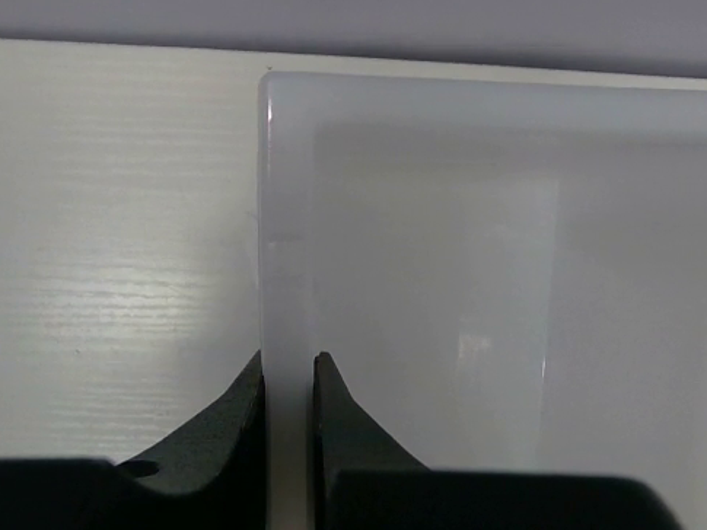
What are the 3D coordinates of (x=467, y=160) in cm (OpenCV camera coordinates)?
(4.2, -3.8, 21.7)

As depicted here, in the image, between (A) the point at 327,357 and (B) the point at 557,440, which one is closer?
(A) the point at 327,357

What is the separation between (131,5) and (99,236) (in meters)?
0.09

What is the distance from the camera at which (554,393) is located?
233mm

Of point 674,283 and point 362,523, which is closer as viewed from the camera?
point 362,523

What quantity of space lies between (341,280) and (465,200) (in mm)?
57

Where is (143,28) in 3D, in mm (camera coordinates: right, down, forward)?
(-79, -89, 213)

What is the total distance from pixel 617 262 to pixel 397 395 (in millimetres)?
102

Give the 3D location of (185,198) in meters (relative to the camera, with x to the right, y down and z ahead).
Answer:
(-0.065, -0.025, 0.217)

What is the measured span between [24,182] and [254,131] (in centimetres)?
8.8

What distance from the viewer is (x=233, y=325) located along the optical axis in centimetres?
22.0

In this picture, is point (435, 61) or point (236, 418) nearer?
point (236, 418)

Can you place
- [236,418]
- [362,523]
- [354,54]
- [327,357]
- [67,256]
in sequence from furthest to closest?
[354,54], [67,256], [327,357], [236,418], [362,523]

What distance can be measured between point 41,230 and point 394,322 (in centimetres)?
13.8

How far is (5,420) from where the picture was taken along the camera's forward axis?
0.20 m

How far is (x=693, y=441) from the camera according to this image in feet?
0.82

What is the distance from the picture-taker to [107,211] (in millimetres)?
211

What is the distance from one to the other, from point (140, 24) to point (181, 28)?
0.049 feet

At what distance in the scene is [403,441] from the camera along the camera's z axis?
8.91 inches

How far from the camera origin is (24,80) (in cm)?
20.6

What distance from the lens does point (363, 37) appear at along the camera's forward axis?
22.8cm

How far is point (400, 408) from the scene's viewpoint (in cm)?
22.5

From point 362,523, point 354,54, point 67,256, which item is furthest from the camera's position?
point 354,54
